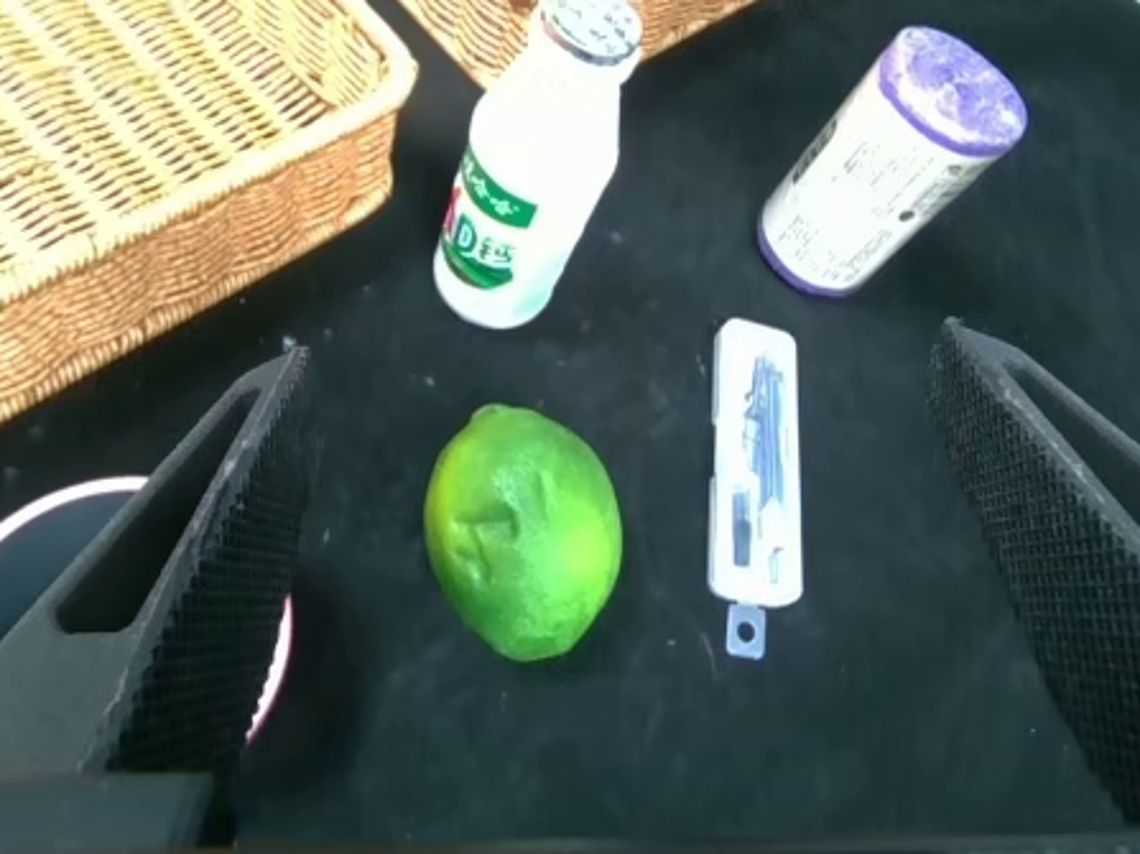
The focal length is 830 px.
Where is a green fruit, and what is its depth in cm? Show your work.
Location: (521, 531)
Endpoints: (437, 459), (606, 603)
Span in pixels = sqrt((606 - 437)^2 + (603 - 459)^2) = 222 px
Actual span ≈ 7.2 cm
Depth = focal length * actual span / span in pixels = 830 * 7.2 / 222 = 26.9 cm
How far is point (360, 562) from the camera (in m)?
0.293
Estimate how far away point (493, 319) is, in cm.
34.5
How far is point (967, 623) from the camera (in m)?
0.353
